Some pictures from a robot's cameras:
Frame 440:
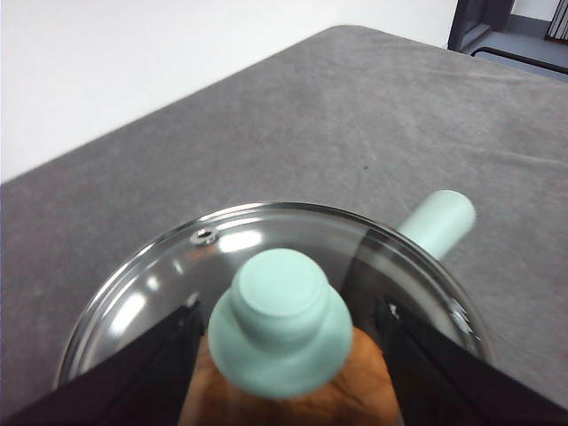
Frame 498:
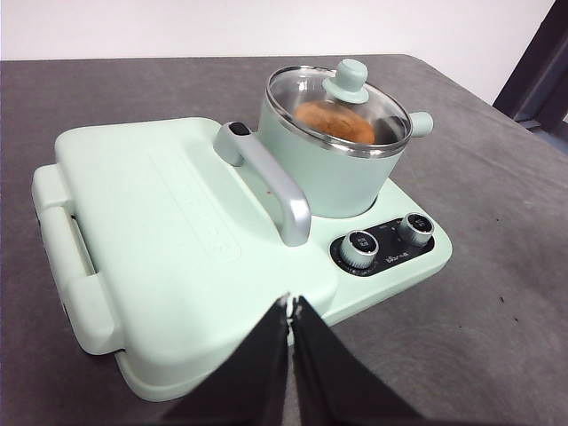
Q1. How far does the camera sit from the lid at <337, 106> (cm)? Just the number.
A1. 42

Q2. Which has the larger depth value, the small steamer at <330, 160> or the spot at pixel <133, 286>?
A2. small steamer at <330, 160>

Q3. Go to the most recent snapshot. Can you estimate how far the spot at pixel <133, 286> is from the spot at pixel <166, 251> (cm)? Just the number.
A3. 4

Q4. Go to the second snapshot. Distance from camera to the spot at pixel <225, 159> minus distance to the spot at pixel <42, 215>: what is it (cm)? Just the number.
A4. 7

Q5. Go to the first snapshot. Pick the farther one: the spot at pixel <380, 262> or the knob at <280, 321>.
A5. spot at pixel <380, 262>

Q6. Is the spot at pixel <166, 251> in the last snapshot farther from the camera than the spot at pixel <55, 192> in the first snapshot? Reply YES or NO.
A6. NO

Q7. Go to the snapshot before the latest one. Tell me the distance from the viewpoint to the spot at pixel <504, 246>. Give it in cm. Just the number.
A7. 38

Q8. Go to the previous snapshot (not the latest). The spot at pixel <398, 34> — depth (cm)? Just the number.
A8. 100

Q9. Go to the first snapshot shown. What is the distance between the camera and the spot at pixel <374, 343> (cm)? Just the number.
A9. 18

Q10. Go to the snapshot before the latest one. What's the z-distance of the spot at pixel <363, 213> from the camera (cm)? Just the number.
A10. 41

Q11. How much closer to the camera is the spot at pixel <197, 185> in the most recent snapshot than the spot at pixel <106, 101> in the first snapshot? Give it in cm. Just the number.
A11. 13

